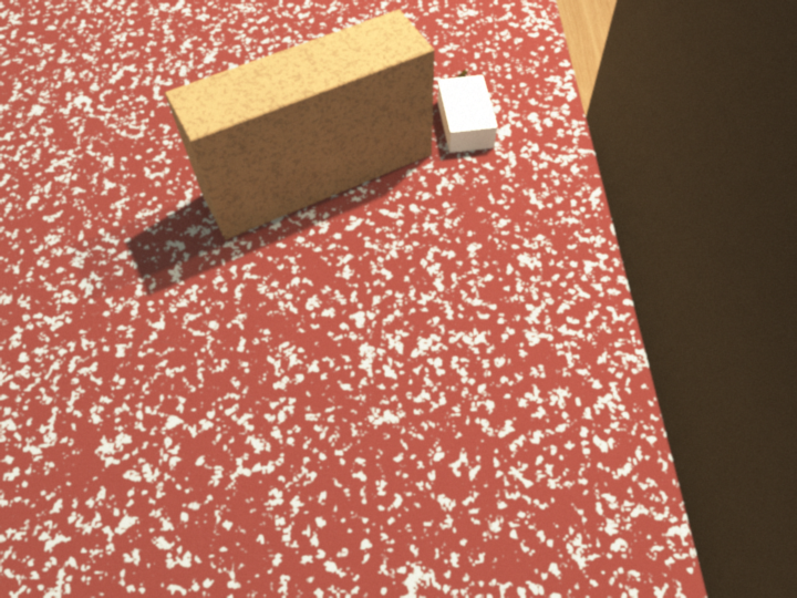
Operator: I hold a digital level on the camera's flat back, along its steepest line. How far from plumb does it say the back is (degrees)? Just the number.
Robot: 58
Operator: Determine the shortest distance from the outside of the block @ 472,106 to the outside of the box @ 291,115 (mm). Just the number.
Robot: 14
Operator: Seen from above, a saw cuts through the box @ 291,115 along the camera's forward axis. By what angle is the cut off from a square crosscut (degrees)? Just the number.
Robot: 28
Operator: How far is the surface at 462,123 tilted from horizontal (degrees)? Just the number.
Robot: 0
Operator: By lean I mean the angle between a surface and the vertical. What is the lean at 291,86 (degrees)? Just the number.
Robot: 90
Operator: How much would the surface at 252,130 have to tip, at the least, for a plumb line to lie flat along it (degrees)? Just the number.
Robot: 0
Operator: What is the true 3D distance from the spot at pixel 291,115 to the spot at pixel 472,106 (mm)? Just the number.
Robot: 157
